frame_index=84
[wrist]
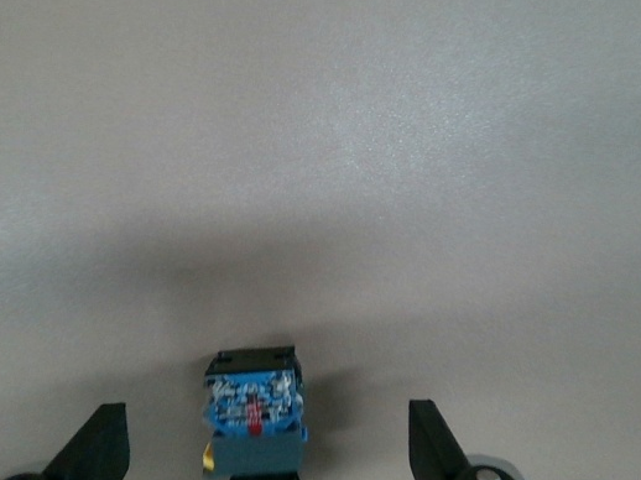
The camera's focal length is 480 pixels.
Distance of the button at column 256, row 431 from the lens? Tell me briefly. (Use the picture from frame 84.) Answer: Depth: 6.7 in.
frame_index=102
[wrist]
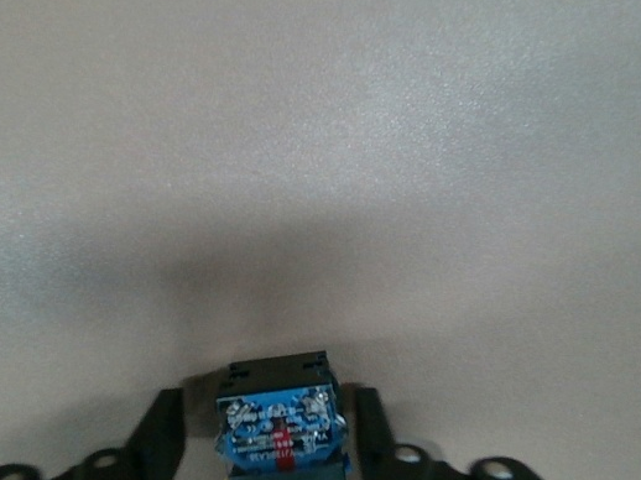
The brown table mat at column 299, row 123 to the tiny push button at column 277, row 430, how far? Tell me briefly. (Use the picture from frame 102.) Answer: Roughly 3.6 in.
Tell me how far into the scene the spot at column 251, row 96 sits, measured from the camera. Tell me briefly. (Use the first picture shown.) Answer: Estimated at 7.3 in.
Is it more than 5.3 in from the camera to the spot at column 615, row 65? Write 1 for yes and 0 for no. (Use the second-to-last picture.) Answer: 1
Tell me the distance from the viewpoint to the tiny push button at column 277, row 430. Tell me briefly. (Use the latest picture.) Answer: Maybe 5.1 in.
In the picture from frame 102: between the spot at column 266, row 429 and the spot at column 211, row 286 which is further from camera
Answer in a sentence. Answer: It would be the spot at column 211, row 286.
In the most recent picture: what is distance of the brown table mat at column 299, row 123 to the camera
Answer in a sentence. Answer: The depth is 5.8 in.
